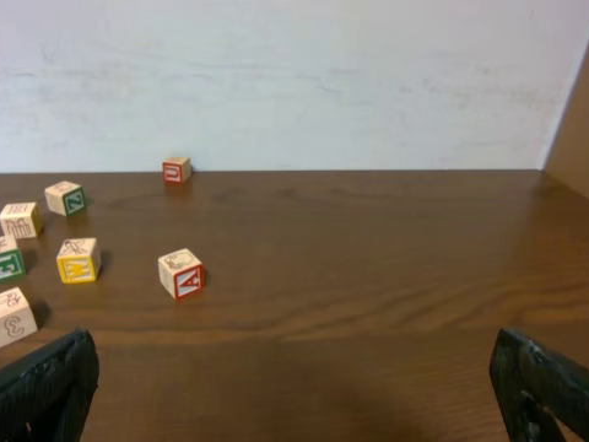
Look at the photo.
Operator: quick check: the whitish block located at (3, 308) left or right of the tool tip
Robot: Left, as far as I can tell.
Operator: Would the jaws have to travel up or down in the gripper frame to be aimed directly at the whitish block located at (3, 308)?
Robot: It's down.
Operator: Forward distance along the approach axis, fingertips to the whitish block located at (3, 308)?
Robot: Roughly 6.6 in ahead of the tips.
